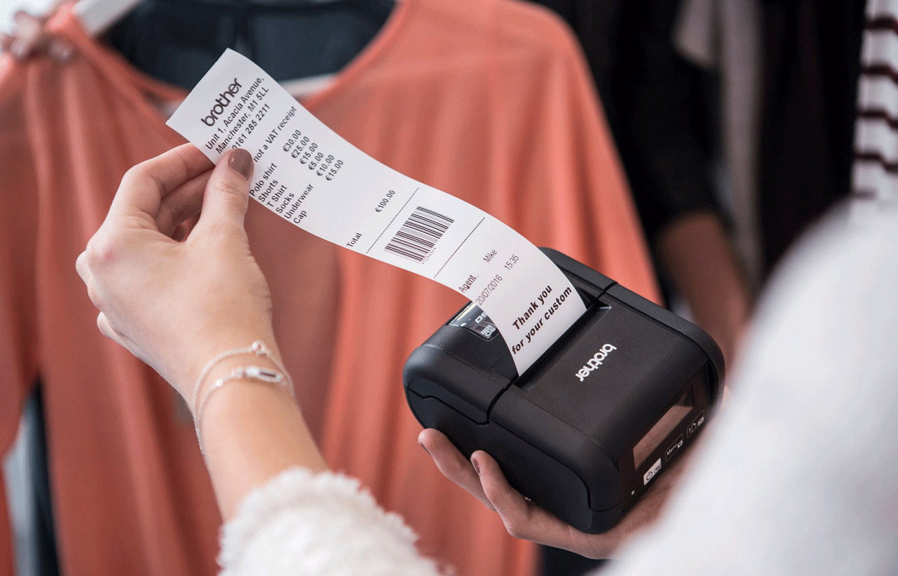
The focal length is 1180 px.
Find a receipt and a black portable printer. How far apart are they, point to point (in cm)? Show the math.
Receipt: pixel (376, 204), depth ≈ 54.1 cm
Black portable printer: pixel (572, 397), depth ≈ 53.9 cm
Difference in the image plane ≈ 12.6 cm
Depth difference = 54.1 - 53.9 = 0.2 cm
Total distance = √(difference in the image plane² + depth difference²) = √(12.6² + 0.2²) = 12.6 cm
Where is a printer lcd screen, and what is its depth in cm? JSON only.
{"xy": [663, 428], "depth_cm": 55.1}
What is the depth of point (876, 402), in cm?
38.1
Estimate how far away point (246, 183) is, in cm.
52.6
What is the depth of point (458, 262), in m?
0.530
